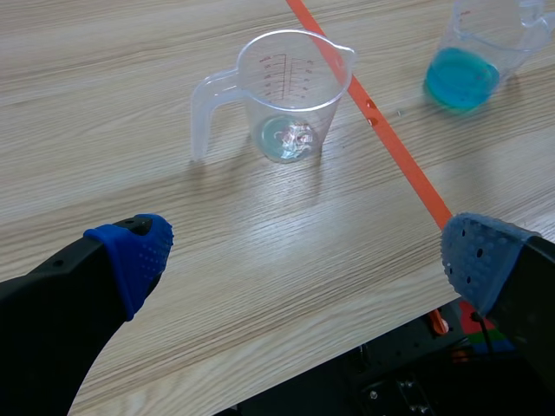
The camera is separated from point [158, 201] by 315 millimeters.
Point [399, 263] appears at a camera distance of 302 millimeters.
The camera sees point [122, 95] at a depth of 369 millimeters.
From where the picture was taken, point [421, 93] is about 395 millimeters away.
The camera sees point [212, 363] at a depth of 259 millimeters.
